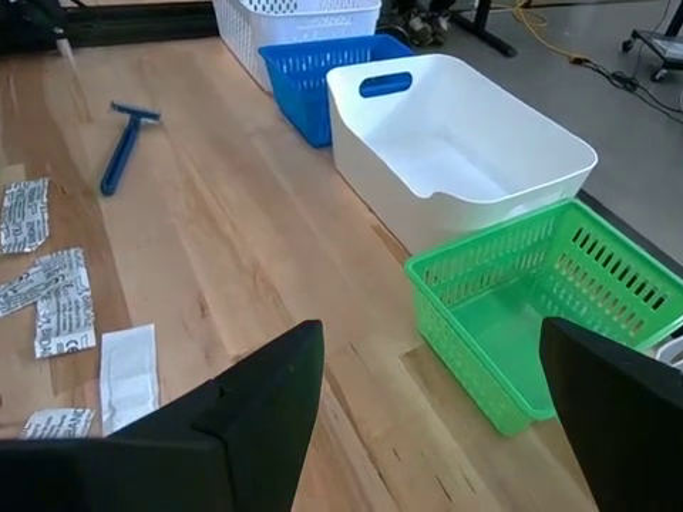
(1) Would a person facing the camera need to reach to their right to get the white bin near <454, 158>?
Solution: no
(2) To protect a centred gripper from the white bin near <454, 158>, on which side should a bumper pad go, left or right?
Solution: right
